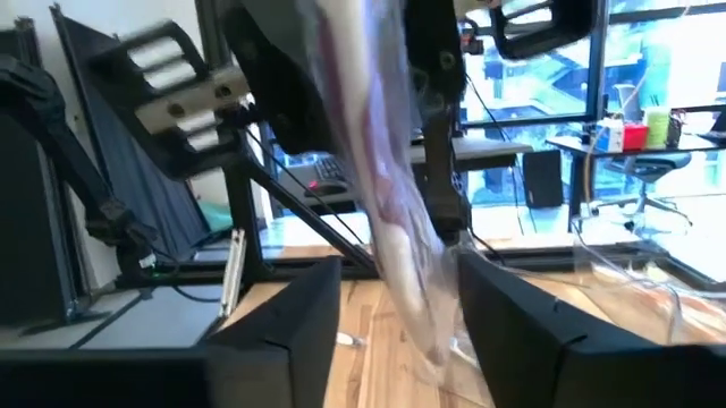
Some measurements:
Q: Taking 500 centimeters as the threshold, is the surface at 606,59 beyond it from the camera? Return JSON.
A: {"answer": false}
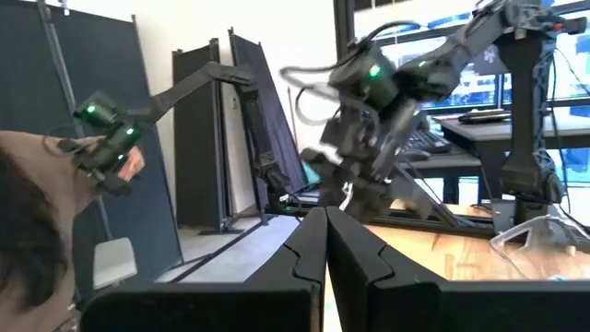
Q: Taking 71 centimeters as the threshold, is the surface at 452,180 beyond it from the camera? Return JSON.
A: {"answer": true}
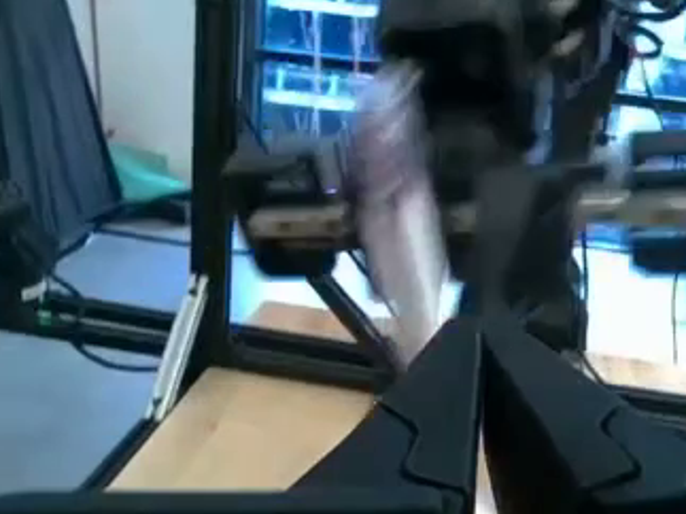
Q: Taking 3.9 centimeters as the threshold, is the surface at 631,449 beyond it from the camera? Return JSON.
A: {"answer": true}
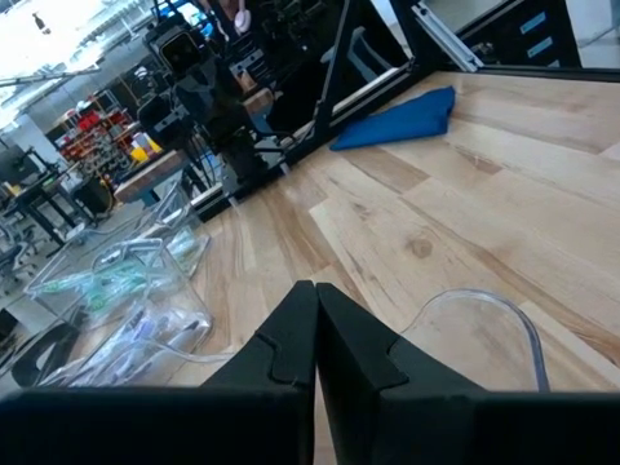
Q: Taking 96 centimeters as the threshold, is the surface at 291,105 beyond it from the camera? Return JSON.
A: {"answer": true}
